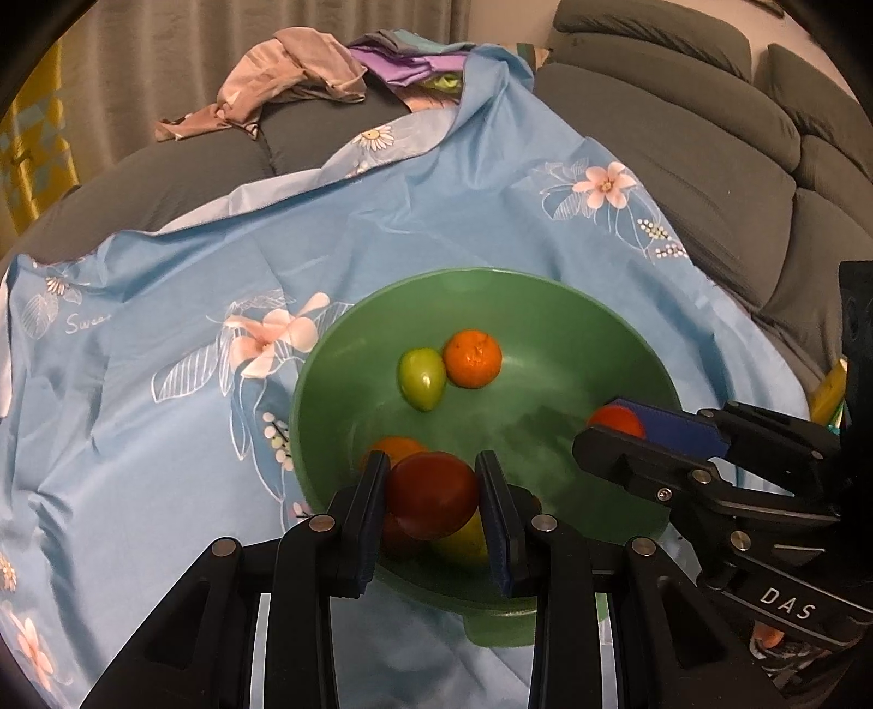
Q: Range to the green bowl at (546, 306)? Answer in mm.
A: 223 mm.
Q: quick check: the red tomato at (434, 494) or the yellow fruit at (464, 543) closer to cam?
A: The red tomato.
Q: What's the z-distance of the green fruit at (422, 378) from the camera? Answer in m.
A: 0.22 m.
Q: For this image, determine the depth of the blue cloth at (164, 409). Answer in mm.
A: 212 mm.
